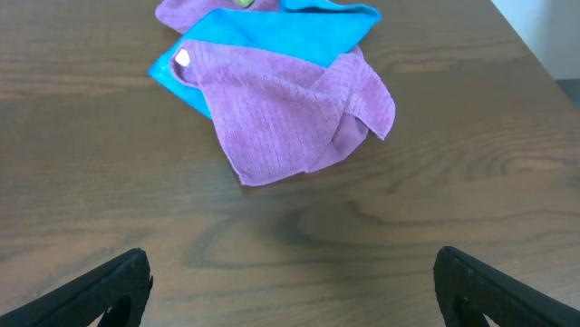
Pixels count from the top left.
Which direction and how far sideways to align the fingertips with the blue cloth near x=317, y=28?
3.7 centimetres right

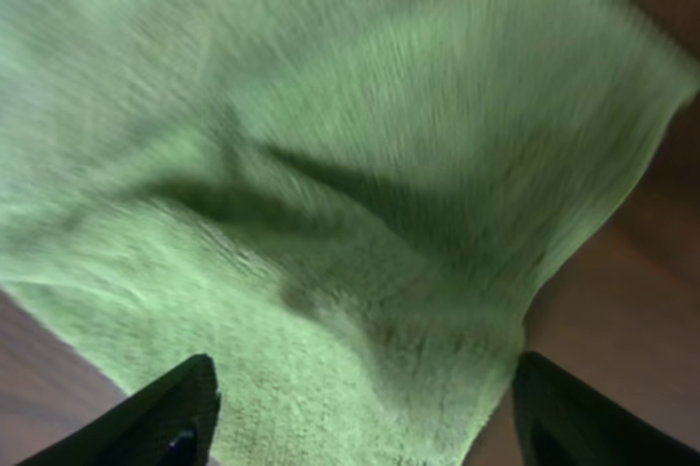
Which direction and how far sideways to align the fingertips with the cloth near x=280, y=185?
3.0 centimetres left

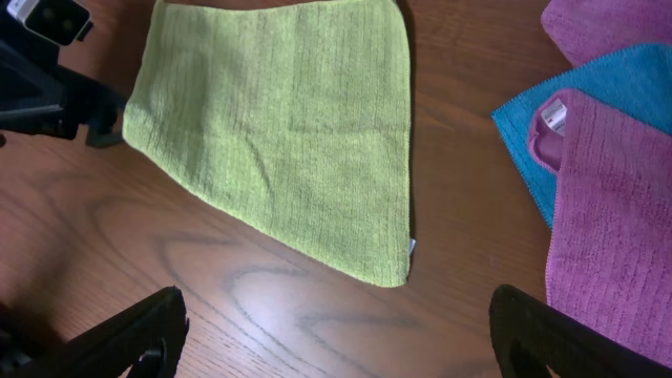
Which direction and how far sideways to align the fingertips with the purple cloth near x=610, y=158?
20.6 centimetres right

